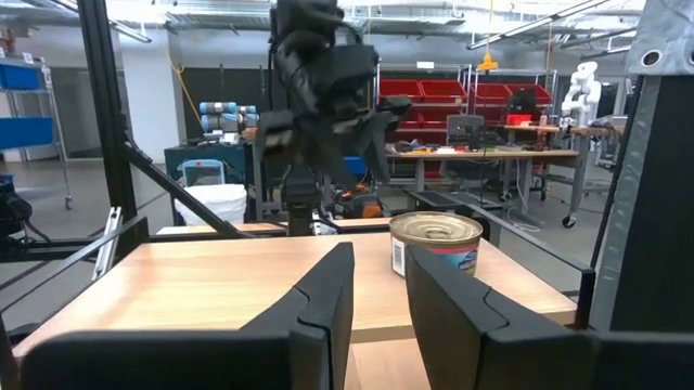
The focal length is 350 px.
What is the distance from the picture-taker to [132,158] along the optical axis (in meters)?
0.686

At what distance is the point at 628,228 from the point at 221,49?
192.99 inches

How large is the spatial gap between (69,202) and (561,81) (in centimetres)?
614.0

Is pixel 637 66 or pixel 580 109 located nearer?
pixel 637 66

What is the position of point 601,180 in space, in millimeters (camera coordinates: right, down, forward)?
(2950, -196, 4060)

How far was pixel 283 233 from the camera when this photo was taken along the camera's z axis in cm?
82.6

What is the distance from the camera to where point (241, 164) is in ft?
9.071

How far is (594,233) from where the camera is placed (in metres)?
3.260

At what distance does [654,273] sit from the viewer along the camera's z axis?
1.239 metres

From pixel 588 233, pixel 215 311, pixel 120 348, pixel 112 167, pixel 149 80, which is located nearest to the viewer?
pixel 120 348

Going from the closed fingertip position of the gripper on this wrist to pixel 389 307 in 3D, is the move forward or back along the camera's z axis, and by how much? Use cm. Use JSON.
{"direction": "forward", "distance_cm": 16.4}

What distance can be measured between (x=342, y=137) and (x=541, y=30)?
5.540 metres

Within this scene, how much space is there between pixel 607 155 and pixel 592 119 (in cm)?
94.3

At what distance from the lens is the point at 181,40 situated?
4.692 m

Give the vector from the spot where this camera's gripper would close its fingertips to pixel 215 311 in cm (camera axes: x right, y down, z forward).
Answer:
(-11.2, 6.9, 15.7)

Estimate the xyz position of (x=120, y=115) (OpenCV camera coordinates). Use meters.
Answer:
(-0.441, -0.158, 0.673)

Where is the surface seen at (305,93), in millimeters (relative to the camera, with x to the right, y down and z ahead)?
(-46, -110, 372)

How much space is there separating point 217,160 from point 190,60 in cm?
279.8

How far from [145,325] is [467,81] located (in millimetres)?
4774

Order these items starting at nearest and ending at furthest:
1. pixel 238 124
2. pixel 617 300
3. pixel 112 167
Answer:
pixel 112 167 < pixel 617 300 < pixel 238 124

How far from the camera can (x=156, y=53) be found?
4508 millimetres

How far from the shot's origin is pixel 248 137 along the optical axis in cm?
281.0

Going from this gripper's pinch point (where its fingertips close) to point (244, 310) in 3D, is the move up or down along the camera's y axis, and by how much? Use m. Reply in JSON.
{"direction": "down", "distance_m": 0.068}

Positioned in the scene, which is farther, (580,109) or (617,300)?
(580,109)

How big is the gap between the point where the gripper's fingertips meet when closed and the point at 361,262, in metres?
0.253

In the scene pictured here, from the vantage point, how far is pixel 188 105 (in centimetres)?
466.0

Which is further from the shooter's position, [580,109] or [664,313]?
[580,109]
